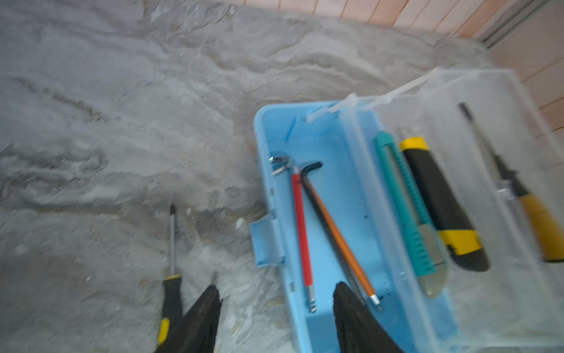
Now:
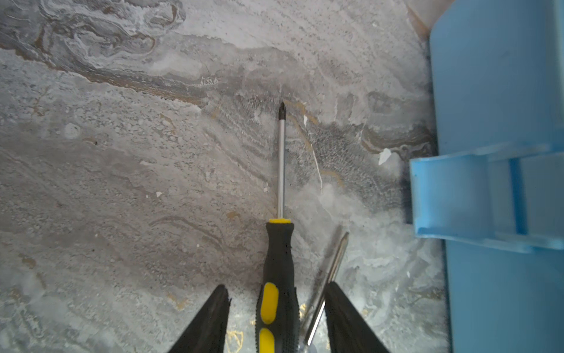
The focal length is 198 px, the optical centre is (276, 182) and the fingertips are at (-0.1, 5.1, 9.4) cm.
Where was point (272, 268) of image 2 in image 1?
[167, 309]
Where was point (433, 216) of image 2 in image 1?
[263, 253]
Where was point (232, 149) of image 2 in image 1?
[141, 238]
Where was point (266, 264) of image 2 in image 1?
[163, 308]
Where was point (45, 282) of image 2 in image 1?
out of view
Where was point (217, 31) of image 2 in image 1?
[129, 168]
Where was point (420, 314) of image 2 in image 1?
[272, 316]
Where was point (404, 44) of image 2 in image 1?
[244, 158]
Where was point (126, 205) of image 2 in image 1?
[62, 292]
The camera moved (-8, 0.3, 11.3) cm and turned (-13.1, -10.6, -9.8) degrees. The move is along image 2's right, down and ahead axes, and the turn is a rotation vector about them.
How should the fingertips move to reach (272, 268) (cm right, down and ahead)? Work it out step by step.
Same point in image 1: (167, 309)
Lens distortion: small
With the camera's turn undone = (167, 309) rotated by (13.1, 10.6, 9.8) degrees = (206, 232)
Parallax in x = 206 - 272 = -66 px
Pixels from centre = 206 - 276 = -70 px
Depth = (focal length * move right - pixels from centre * move ahead) / parallax = (198 * (-8) - (-70) * 11.3) / (-66) = (-1584 - (-791)) / (-66) = -793 / (-66) = 12.0 cm
Right of the camera: about -0.2 cm
Down from the camera: about 4.9 cm
Offset = (right, down, depth) - fingertips = (-0.2, 4.9, 12.0) - (-0.1, 5.1, 9.4) = (-0.1, -0.2, 2.6) cm
Between the fingers? no
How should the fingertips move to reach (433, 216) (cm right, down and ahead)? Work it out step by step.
Same point in image 1: (263, 253)
Lens distortion: small
With the camera's turn undone = (263, 253) rotated by (13.1, 10.6, 9.8) degrees = (292, 205)
Parallax in x = 292 - 433 = -141 px
Pixels from centre = 292 - 276 = 16 px
Depth = (focal length * move right - pixels from centre * move ahead) / parallax = (198 * (-8) - 16 * 11.3) / (-141) = (-1584 - 180.8) / (-141) = -1764.8 / (-141) = 12.5 cm
Right of the camera: about 10.0 cm
Down from the camera: about 2.0 cm
Offset = (right, down, depth) - fingertips = (10.0, 2.0, 12.5) - (-0.1, 5.1, 9.4) = (10.1, -3.1, 3.1) cm
Between the fingers? no
